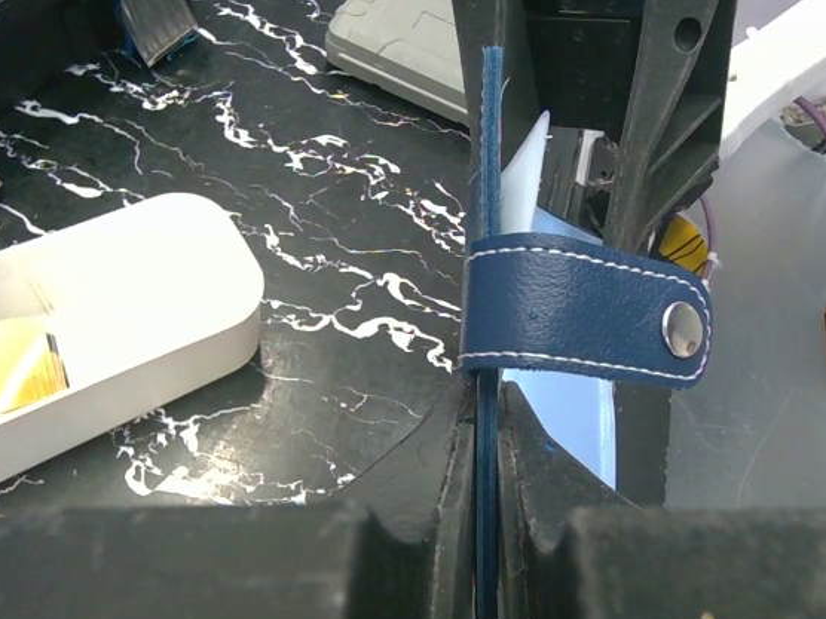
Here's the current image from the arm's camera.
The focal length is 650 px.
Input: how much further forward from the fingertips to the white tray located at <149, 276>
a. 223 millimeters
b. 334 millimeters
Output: a
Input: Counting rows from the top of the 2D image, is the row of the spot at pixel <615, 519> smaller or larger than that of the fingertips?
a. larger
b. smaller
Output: a
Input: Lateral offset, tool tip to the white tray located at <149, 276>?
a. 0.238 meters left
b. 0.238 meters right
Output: a
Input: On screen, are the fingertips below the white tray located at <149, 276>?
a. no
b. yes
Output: b
